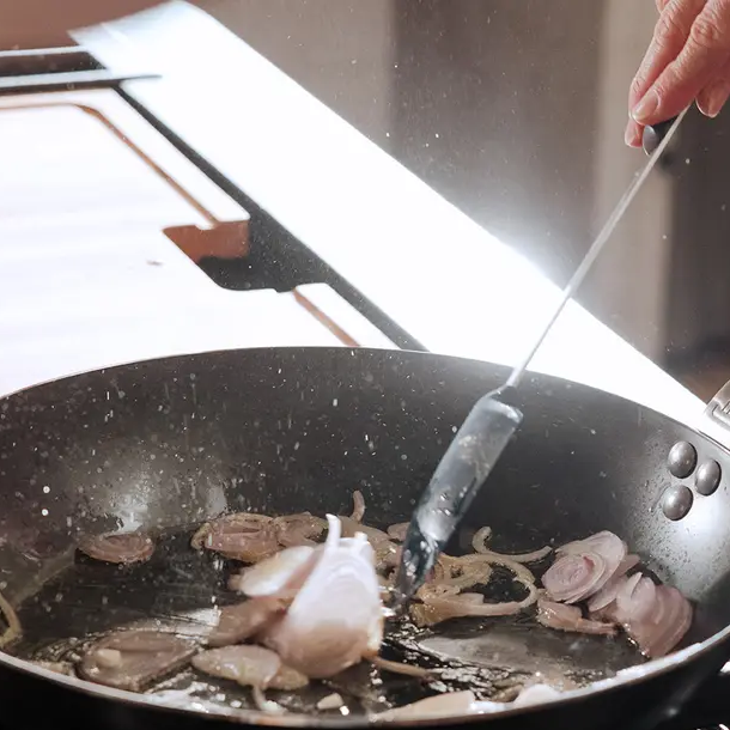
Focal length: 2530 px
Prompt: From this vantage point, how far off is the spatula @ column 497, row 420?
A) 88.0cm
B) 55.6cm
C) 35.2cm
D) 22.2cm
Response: A

